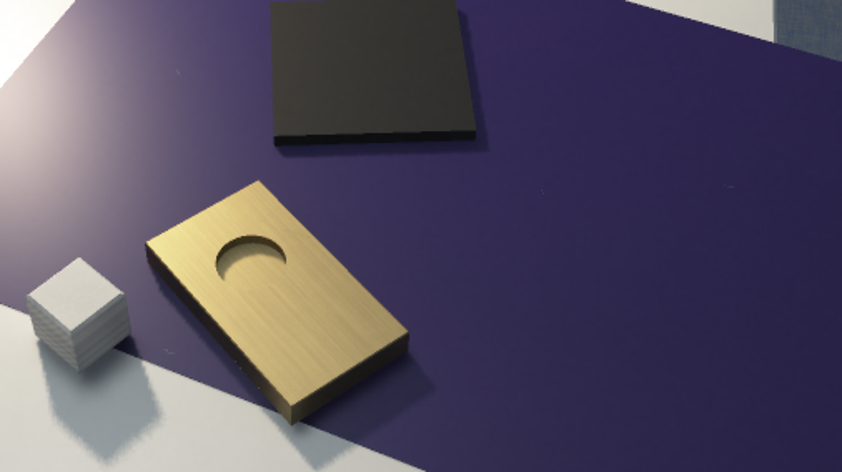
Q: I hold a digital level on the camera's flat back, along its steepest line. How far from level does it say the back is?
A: About 40°
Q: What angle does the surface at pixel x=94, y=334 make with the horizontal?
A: About 90°
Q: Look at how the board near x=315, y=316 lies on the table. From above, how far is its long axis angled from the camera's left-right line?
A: About 50°
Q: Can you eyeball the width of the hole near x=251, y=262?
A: About 2.7 cm
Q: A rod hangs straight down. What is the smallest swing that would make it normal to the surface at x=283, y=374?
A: About 0°
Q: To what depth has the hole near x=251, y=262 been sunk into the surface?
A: About 0.5 cm
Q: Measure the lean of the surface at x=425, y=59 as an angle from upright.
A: About 90°
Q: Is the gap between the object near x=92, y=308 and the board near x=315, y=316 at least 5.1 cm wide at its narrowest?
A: No
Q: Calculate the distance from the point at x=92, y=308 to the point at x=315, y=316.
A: About 8.1 cm
